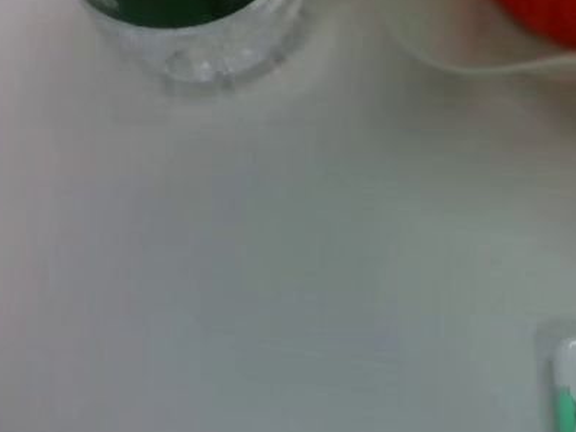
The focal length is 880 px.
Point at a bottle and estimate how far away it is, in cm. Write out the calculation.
Position in the image: (196, 23)
Edge pixels: (97, 25), (296, 25)
Size in pixels = 296 - 97 = 199 px
True size ~ 5.1 cm
Depth = focal length * true size / size in pixels = 880 * 5.1 / 199 = 22.6 cm
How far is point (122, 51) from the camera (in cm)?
23.9
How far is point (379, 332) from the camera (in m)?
0.217
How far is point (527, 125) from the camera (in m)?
0.236
